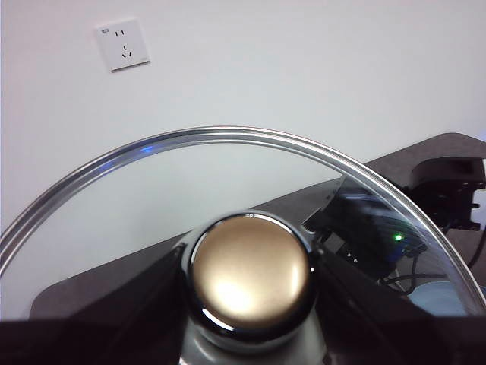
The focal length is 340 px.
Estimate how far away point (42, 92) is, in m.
0.699
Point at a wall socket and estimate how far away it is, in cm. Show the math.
Pixel: (121, 43)
Edges: (101, 51), (143, 39)
Apparent size = √((143 − 101)² + (51 − 39)²) = 44 px
Actual size ≈ 8.9 cm
Distance = focal length × actual size / apparent size = 340 × 8.9 / 44 = 68.8 cm
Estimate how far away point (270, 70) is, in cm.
88.4
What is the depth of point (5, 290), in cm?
85.0
